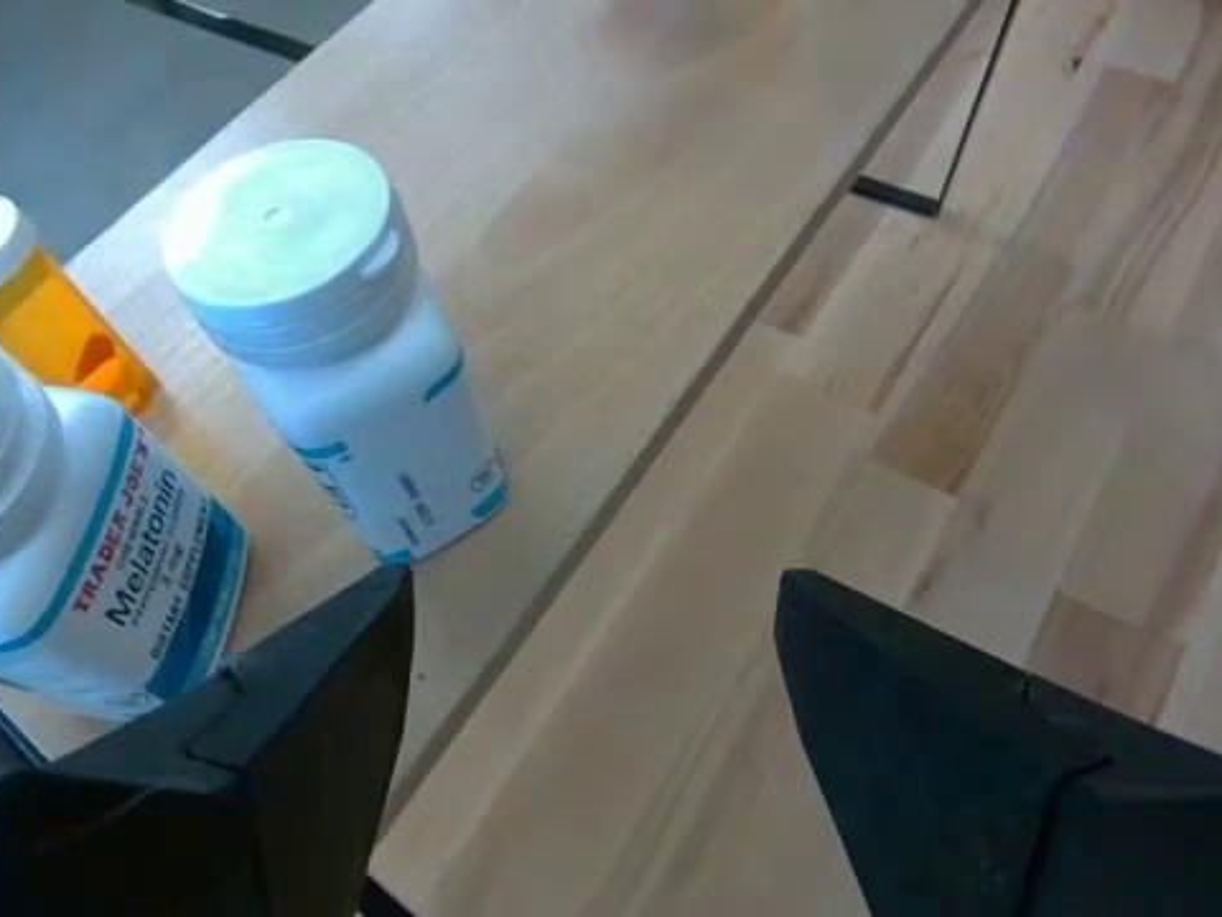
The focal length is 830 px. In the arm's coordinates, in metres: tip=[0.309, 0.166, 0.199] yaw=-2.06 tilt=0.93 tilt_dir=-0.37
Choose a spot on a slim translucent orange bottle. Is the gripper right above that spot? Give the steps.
Slim translucent orange bottle: at (24, 309)
Spot straight below the gripper: (666, 845)
Error right in the image ≈ -0.132 m
Error up in the image ≈ 0.089 m
Image right, in the arm's axes = (cos(yaw), sin(yaw)) = (cos(-2.06), sin(-2.06)) = (-0.470, -0.883)
Image up, in the arm's axes = (-sin(yaw), cos(yaw)) = (0.883, -0.470)
Move = error right × image right + error up × image up = -0.132 × (-0.470, -0.883) + 0.089 × (0.883, -0.470) = (0.141, 0.075) m
Goal = tip + move = (0.309, 0.166) + (0.141, 0.075) = (0.450, 0.241) m
Length of the move = √(0.141² + 0.075²) = 0.160 m
Lined up (within 0.02 m)? 0.160 ≥ 0.02, so no
